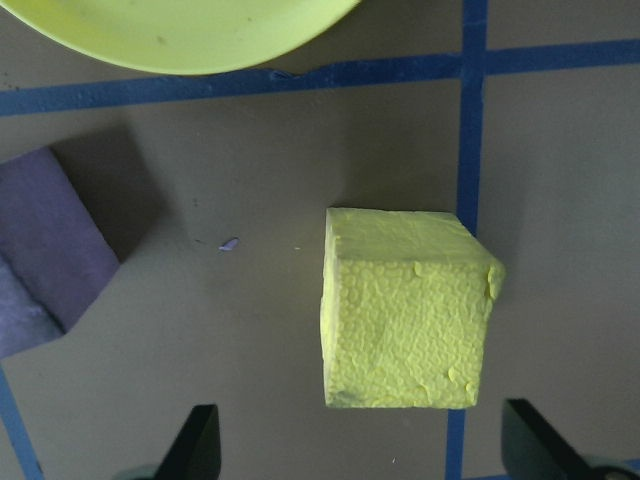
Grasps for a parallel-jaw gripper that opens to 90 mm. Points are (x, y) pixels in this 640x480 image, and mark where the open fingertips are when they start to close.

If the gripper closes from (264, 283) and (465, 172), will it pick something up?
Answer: No

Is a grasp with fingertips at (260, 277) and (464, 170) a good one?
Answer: No

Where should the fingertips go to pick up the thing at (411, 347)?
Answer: [[304, 345], [501, 254]]

